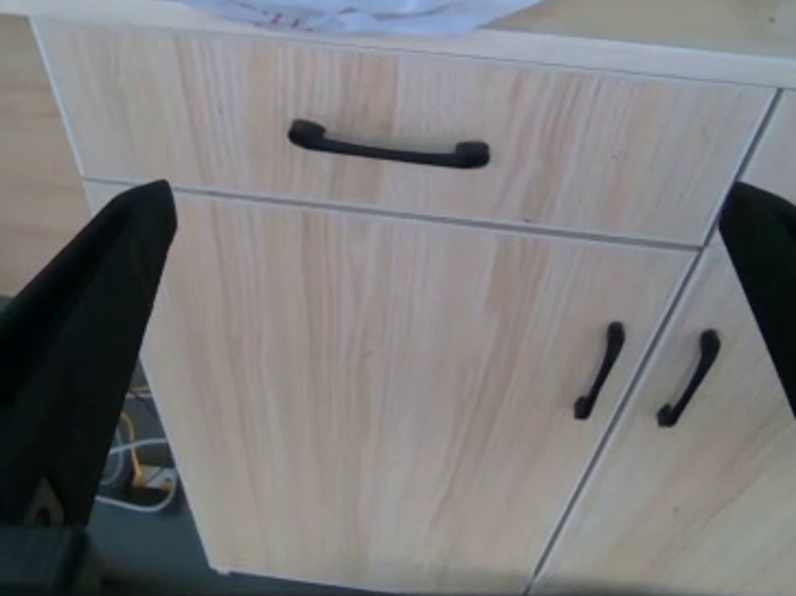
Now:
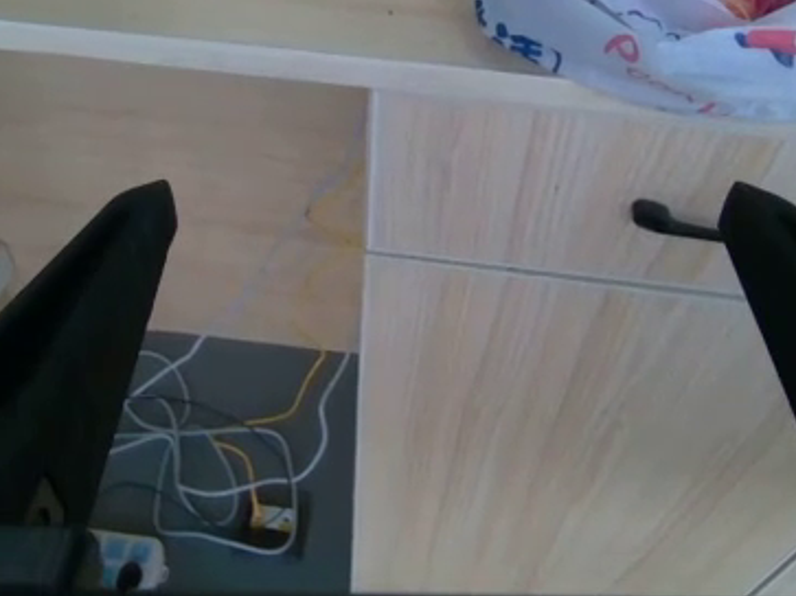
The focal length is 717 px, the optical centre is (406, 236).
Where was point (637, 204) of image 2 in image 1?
[295, 125]
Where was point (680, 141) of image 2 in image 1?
[308, 60]
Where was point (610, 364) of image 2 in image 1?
[335, 288]
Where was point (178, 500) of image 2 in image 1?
hidden
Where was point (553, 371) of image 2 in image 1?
[288, 296]
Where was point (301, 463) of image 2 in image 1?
hidden
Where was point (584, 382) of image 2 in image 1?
[319, 307]
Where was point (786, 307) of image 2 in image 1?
on the gripper
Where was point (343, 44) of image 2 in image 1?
out of view
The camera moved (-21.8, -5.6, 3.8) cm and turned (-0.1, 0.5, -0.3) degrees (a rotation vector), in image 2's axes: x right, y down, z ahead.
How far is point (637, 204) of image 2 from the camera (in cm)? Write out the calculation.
Same point in image 1: (295, 125)
Lens distortion: small
With the camera's turn undone = (295, 125) rotated by (0.1, -0.5, 0.3) degrees = (289, 123)
Parallax in x = 289 − 637 = -348 px
Pixels from centre = 289 − 406 = -117 px
Depth = (focal length × move right − pixels from centre × move ahead) ÷ parallax = (717 × (-21.8) − (-117) × 3.8) ÷ (-348) = (-15630.6 − (-444.6)) ÷ (-348) = -15186 ÷ (-348) = 43.6 cm
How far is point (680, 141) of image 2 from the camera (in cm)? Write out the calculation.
Same point in image 1: (308, 60)
Lens distortion: small
With the camera's turn undone = (308, 60) rotated by (0.1, -0.5, 0.3) degrees = (303, 58)
Parallax in x = 303 − 680 = -377 px
Pixels from centre = 303 − 406 = -103 px
Depth = (focal length × move right − pixels from centre × move ahead) ÷ parallax = (717 × (-21.8) − (-103) × 3.8) ÷ (-377) = (-15630.6 − (-391.4)) ÷ (-377) = -15239.2 ÷ (-377) = 40.4 cm
